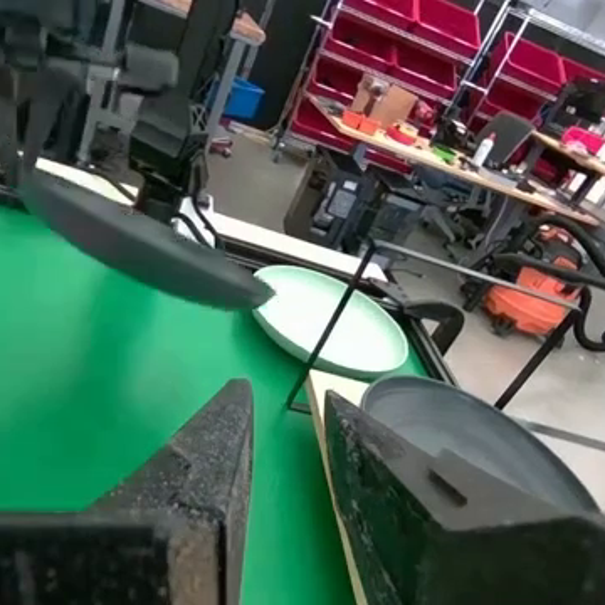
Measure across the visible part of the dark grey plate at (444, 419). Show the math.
True size ≈ 18.1 cm
Opposite edges: (371, 385), (589, 494)
Apparent size = √((589 - 371)² + (494 - 385)²) = 244 px
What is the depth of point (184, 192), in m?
0.626
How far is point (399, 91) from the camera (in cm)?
266.0
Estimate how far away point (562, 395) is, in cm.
243.7
